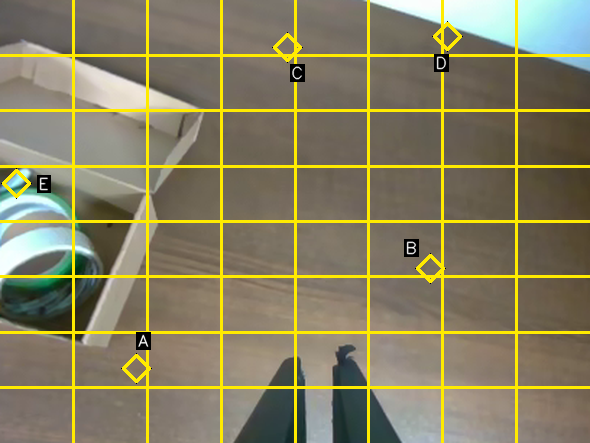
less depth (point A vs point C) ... point A
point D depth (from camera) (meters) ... 0.67
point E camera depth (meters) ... 0.45
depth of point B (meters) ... 0.56
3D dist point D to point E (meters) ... 0.58
